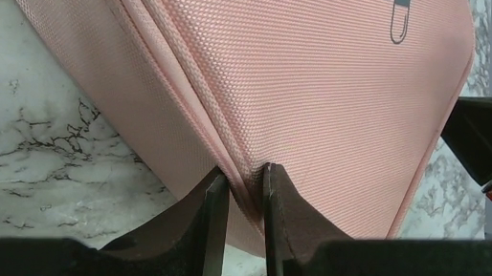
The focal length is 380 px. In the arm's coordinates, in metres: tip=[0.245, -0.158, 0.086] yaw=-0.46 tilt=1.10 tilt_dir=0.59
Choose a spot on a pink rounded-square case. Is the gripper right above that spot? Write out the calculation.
Pink rounded-square case: at (242, 30)
Spot straight below the gripper: (149, 161)
Gap right in the picture ≈ -0.020 m, ignoring height (the point only appears right of the landing spot because of the viewpoint)
Gap up in the picture ≈ 0.049 m
Picture right, in the arm's axes = (cos(yaw), sin(yaw)) = (cos(-0.46), sin(-0.46)) = (0.896, -0.444)
Picture up, in the arm's axes = (-sin(yaw), cos(yaw)) = (0.444, 0.896)
Move = gap right × picture right + gap up × picture up = -0.020 × (0.896, -0.444) + 0.049 × (0.444, 0.896) = (0.004, 0.053) m
Target = tip + move = (0.245, -0.158) + (0.004, 0.053) = (0.249, -0.105) m
Distance to move = √(0.004² + 0.053²) = 0.053 m
Lined up (within 0.02 m)? 0.053 ≥ 0.02, so no
